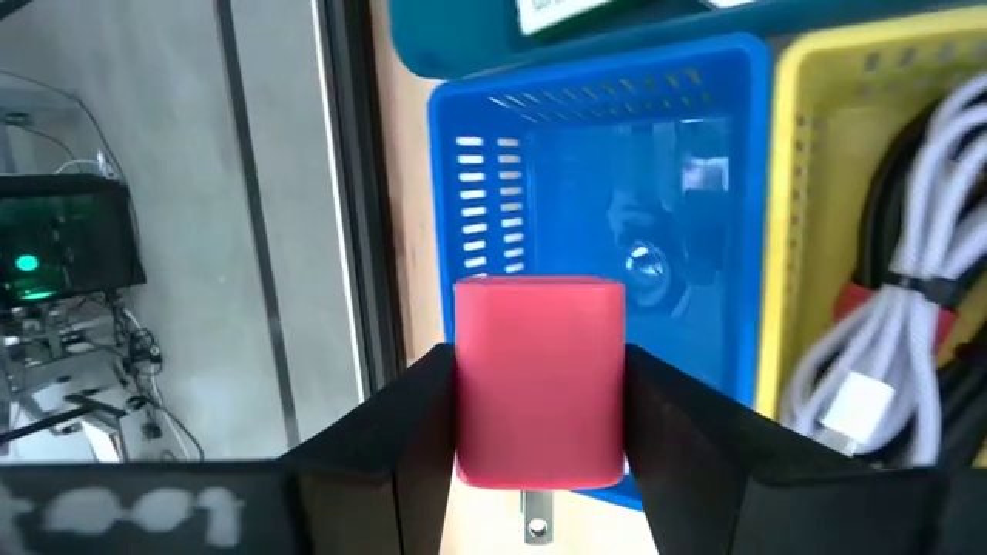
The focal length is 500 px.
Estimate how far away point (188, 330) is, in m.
2.228
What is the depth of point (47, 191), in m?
2.217
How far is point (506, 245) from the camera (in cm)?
22.4
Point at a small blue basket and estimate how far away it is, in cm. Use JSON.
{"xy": [602, 153], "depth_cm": 21.2}
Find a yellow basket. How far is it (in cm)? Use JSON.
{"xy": [865, 71], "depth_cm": 13.4}
